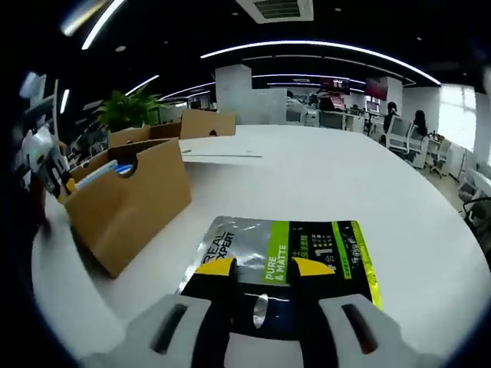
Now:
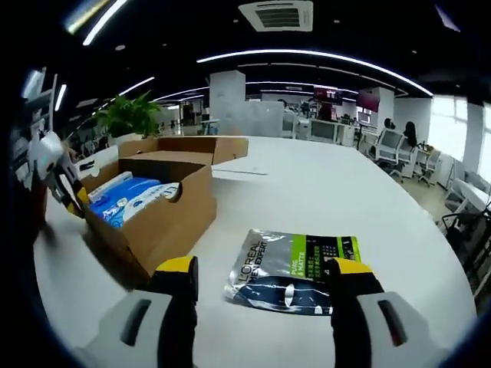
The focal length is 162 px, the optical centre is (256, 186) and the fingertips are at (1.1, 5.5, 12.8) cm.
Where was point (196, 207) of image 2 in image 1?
[158, 186]
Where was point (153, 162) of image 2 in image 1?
[134, 147]
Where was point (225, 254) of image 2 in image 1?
[187, 245]
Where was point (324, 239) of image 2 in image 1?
[315, 226]
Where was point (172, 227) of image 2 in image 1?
[124, 207]
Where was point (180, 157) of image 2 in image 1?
[161, 140]
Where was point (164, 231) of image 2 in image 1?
[115, 211]
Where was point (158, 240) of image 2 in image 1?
[107, 220]
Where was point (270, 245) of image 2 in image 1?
[239, 236]
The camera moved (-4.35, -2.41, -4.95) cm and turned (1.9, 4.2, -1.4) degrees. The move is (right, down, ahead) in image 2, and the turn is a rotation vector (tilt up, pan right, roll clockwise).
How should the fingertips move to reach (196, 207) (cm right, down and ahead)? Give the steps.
Match in image 1: (158, 186)
Lens distortion: too large to triangulate
Estimated depth ~ 19.9 cm
Right of the camera ~ -7.9 cm
Down from the camera ~ 2.7 cm
From the fingertips = (right, down, depth) - fingertips = (-7.9, 2.7, 19.9) - (1.1, 5.5, 12.8) = (-9.0, -2.8, 7.1) cm
Would the fingertips close on that exact spot? no
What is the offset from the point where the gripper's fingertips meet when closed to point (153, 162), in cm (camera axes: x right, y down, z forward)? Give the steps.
Match in image 1: (134, 147)
Lens distortion: too large to triangulate
Estimated depth ~ 25.0 cm
Right of the camera ~ -18.7 cm
Down from the camera ~ -4.4 cm
From the fingertips = (right, down, depth) - fingertips = (-18.7, -4.4, 25.0) - (1.1, 5.5, 12.8) = (-19.8, -9.9, 12.2) cm
Would the fingertips close on that exact spot? no
